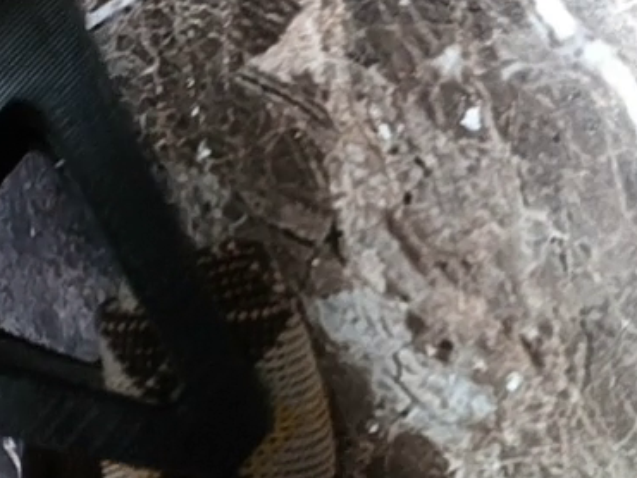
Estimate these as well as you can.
estimated depth of pixel 355,90 ... 10.8 centimeters.
distance camera to pixel 532,195 ... 9.9 centimeters.
farther item, pixel 240,91 vs pixel 221,351 ... Pixel 240,91.
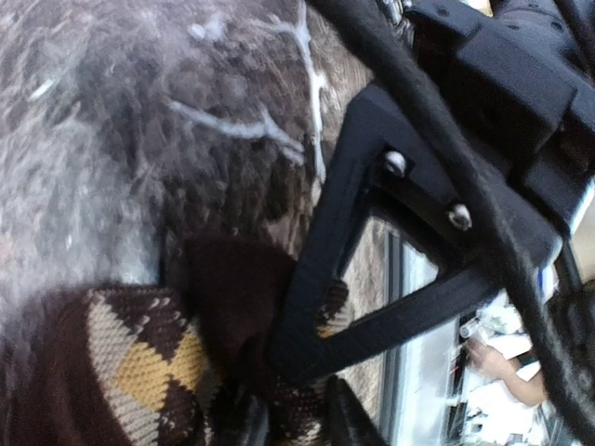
estimated depth of pixel 288,119 ... 13.1 centimeters.
distance camera to pixel 220,57 ... 9.9 centimeters.
farther item, pixel 309,190 vs pixel 310,350 ... Pixel 309,190.
